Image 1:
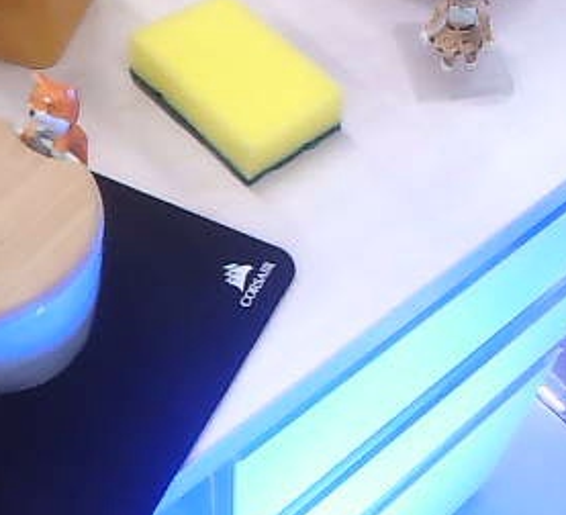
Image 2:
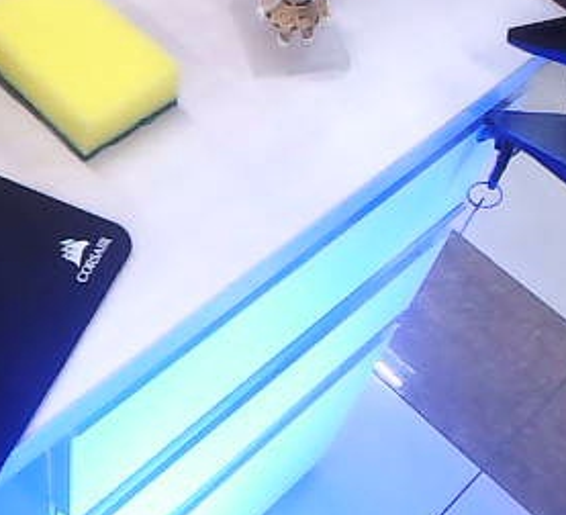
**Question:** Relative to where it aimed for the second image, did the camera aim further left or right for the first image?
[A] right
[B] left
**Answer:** B

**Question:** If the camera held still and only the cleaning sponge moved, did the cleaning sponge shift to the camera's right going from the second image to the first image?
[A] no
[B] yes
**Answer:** B

